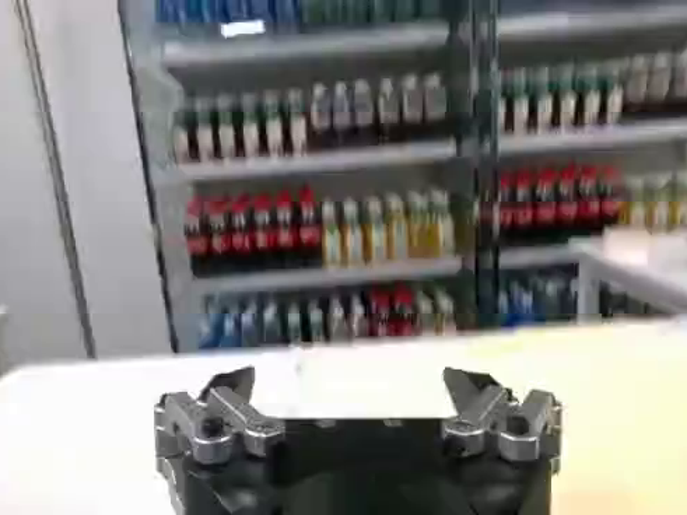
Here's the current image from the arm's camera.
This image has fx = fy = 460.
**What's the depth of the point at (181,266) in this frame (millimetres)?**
I'd estimate 1441 mm.

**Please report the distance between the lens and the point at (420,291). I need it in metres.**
I'd say 1.643 m.

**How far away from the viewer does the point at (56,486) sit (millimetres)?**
That's 441 mm.

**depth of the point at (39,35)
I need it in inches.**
The point at (39,35) sits about 72.6 in away.

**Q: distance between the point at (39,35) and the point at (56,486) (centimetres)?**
That's roughly 205.0 cm.

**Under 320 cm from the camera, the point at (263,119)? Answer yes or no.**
Yes.

